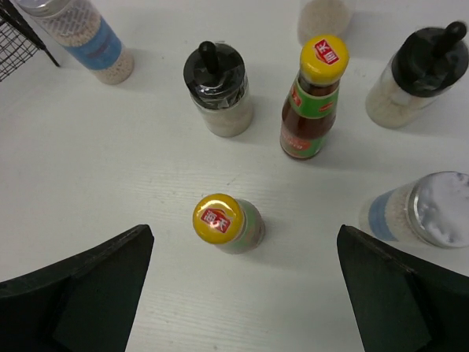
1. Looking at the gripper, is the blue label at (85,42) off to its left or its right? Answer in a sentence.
With respect to the fingers, the blue label at (85,42) is located on the left.
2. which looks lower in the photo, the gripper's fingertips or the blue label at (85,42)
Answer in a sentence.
In the photo, the gripper's fingertips appear lower than the blue label at (85,42).
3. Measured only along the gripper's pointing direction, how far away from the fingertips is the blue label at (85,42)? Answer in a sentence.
Moving straight along its axis, the tool tip reaches the level of the blue label at (85,42) after 26.2 centimetres.
